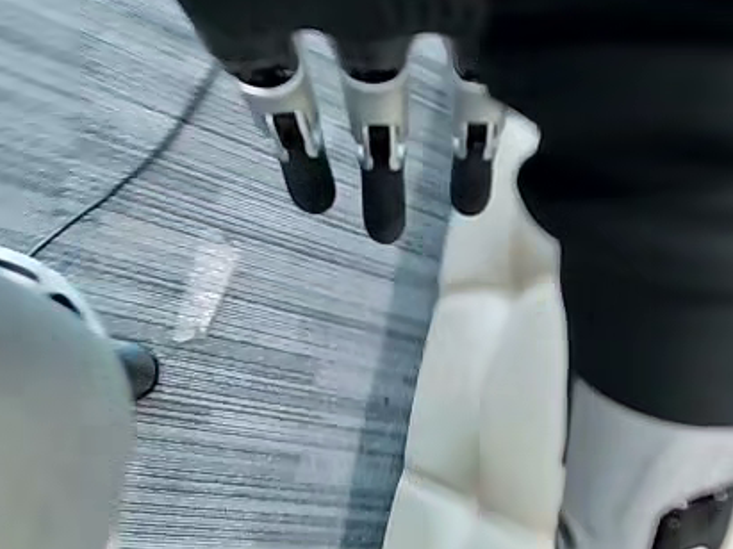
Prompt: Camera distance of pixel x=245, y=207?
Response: 25.5 in.

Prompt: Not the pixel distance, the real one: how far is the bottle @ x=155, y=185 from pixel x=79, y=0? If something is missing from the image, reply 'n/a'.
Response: n/a

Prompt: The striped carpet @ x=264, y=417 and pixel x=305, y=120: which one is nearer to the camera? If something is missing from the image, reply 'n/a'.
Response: Pixel x=305, y=120.

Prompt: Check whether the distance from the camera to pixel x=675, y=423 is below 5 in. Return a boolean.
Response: True

